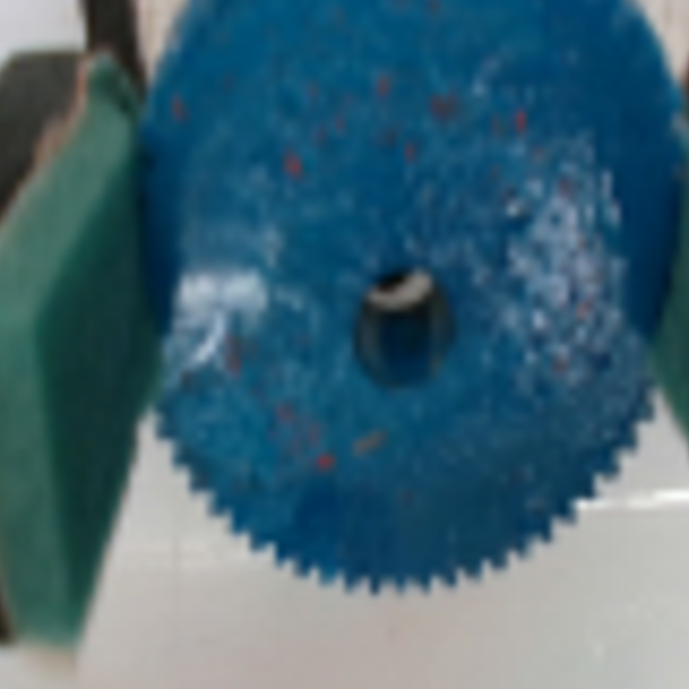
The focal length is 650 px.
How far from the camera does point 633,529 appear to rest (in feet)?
1.357

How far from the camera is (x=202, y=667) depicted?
0.412m

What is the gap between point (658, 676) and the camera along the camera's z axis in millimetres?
405

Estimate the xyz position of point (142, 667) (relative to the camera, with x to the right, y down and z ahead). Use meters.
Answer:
(-0.142, 0.227, 0.411)

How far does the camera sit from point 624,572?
40.4cm

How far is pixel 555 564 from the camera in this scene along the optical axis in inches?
16.45

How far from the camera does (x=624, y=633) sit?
398 mm

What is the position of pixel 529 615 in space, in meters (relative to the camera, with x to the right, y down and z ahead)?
(0.125, 0.183, 0.405)

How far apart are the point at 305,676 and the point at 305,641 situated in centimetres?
2.5

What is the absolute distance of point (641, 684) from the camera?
40.5 cm

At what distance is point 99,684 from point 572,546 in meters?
0.351

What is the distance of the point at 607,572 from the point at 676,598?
0.175ft

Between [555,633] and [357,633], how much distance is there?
5.27 inches

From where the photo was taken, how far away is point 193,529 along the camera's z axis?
42.6 cm

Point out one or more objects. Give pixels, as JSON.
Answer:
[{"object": "blue gear", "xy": [383, 460]}]
